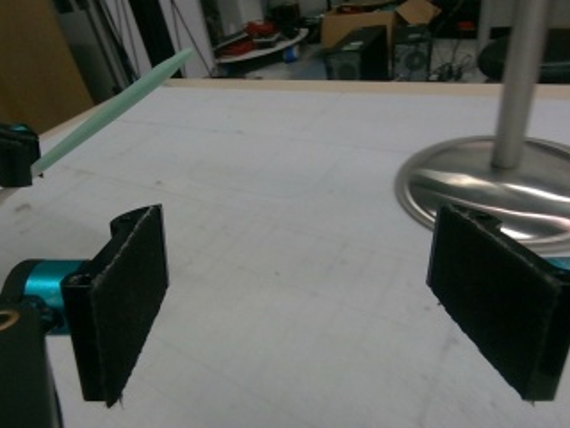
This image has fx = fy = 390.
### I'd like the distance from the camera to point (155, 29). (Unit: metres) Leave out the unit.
1.429

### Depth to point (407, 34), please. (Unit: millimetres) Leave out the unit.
1773

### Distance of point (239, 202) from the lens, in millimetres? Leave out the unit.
338

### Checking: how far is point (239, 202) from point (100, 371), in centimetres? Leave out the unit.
27.5

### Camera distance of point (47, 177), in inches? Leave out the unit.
17.8

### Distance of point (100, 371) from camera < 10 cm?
Yes.

